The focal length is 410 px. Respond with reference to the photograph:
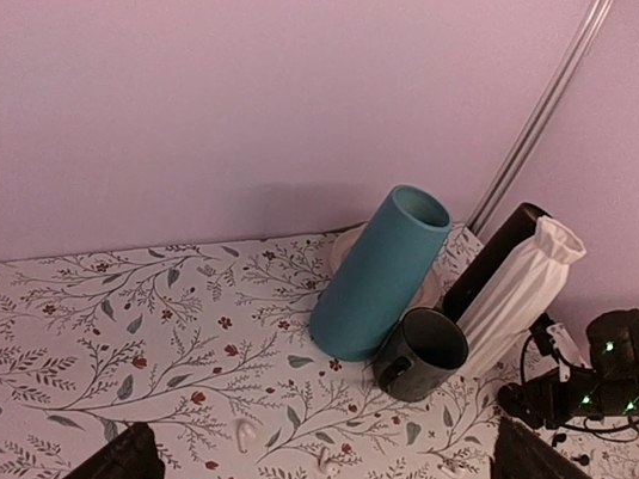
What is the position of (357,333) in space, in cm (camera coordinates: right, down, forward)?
(4.3, 10.6, 45.0)

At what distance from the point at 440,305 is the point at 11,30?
0.664m

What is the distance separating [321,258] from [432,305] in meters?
0.184

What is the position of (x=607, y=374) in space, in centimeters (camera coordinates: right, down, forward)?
(31.2, 14.6, 35.0)

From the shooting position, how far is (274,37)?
1.345 feet

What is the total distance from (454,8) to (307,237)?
1.359ft

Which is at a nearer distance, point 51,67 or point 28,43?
point 28,43

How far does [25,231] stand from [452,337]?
1.768 ft

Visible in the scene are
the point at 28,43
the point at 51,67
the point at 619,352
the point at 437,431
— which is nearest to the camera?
the point at 28,43

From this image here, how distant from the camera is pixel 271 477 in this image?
34.7cm

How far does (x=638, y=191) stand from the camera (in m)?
0.588

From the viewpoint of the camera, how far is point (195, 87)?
40.8 centimetres

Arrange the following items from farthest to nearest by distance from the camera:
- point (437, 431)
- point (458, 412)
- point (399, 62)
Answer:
point (399, 62) > point (458, 412) > point (437, 431)

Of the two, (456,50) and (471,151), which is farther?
(471,151)

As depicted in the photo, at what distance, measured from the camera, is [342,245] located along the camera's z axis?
0.646 metres

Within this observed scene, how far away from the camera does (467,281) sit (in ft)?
1.876

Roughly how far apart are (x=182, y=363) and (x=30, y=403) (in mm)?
171

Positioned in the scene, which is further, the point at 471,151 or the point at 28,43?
the point at 471,151

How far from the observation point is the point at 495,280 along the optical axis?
47.4 centimetres

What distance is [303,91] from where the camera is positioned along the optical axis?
0.477m

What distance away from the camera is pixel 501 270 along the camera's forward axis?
0.471 metres

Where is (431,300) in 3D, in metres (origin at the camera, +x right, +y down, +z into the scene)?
(0.171, 0.093, 0.603)

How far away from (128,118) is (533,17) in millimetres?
633
